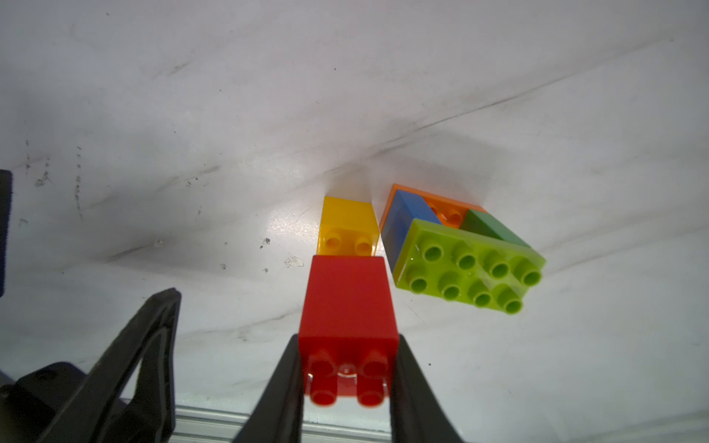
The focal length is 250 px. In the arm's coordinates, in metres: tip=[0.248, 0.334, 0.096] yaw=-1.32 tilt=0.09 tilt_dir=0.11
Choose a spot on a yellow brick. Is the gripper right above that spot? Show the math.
Yellow brick: at (348, 226)
Where the gripper would land: (347, 353)
Offset right in the picture ≈ 0.000 m
Offset up in the picture ≈ 0.030 m
Picture right, in the arm's axes = (cos(yaw), sin(yaw)) = (cos(-1.32), sin(-1.32)) = (0.248, -0.969)
Picture up, in the arm's axes = (-sin(yaw), cos(yaw)) = (0.969, 0.248)
Move = offset right · picture right + offset up · picture up = 0.000 · (0.248, -0.969) + 0.030 · (0.969, 0.248) = (0.029, 0.007) m
New position = tip + move = (0.248, 0.334) + (0.029, 0.007) = (0.277, 0.341) m
Length of the move = √(0.029² + 0.007²) = 0.030 m
Lined up (within 0.02 m)? 0.030 ≥ 0.02, so no
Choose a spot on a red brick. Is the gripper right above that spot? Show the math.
Red brick: at (348, 299)
Where the gripper would land: (347, 353)
Offset right in the picture ≈ 0.000 m
Offset up in the picture ≈ 0.026 m
Picture right, in the arm's axes = (cos(yaw), sin(yaw)) = (cos(-1.32), sin(-1.32)) = (0.248, -0.969)
Picture up, in the arm's axes = (-sin(yaw), cos(yaw)) = (0.969, 0.248)
Move = offset right · picture right + offset up · picture up = 0.000 · (0.248, -0.969) + 0.026 · (0.969, 0.248) = (0.025, 0.006) m
New position = tip + move = (0.248, 0.334) + (0.025, 0.006) = (0.273, 0.340) m
Length of the move = √(0.025² + 0.006²) = 0.026 m
Lined up (within 0.02 m)? 0.026 ≥ 0.02, so no
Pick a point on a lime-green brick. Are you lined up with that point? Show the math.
Lime-green brick: at (471, 264)
Where the gripper would land: (347, 353)
Offset right in the picture ≈ 0.055 m
Offset up in the picture ≈ 0.022 m
Picture right, in the arm's axes = (cos(yaw), sin(yaw)) = (cos(-1.32), sin(-1.32)) = (0.248, -0.969)
Picture up, in the arm's axes = (-sin(yaw), cos(yaw)) = (0.969, 0.248)
Move = offset right · picture right + offset up · picture up = 0.055 · (0.248, -0.969) + 0.022 · (0.969, 0.248) = (0.035, -0.048) m
New position = tip + move = (0.248, 0.334) + (0.035, -0.048) = (0.283, 0.286) m
Length of the move = √(0.035² + (-0.048)²) = 0.059 m
Lined up (within 0.02 m)? 0.059 ≥ 0.02, so no
